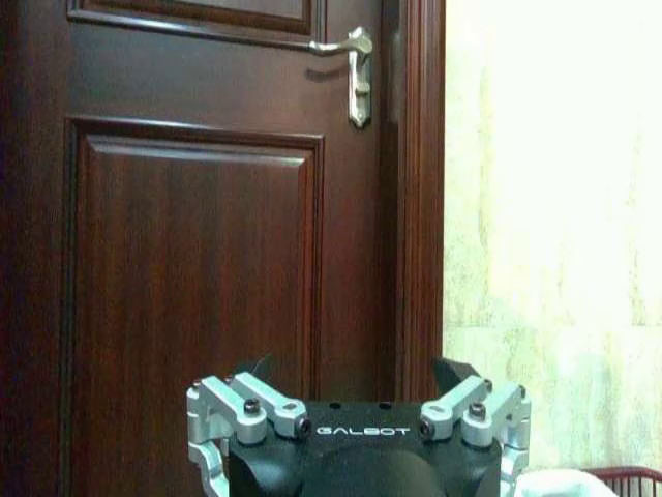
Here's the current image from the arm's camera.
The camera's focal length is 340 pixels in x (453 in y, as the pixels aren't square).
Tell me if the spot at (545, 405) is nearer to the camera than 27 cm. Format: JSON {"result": false}
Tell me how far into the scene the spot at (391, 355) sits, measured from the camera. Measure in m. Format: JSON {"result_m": 0.584}
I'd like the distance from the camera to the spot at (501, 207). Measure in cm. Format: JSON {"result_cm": 60.2}
